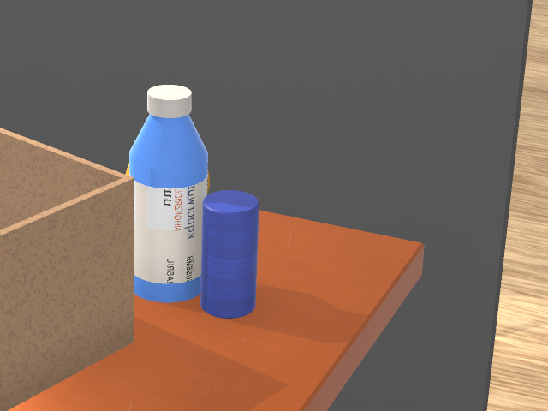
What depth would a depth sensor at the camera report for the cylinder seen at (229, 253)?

3.5 ft

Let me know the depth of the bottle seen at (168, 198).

3.5 ft

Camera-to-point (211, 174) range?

5.0 ft

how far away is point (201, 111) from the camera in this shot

5.0 ft

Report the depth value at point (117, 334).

3.4 ft

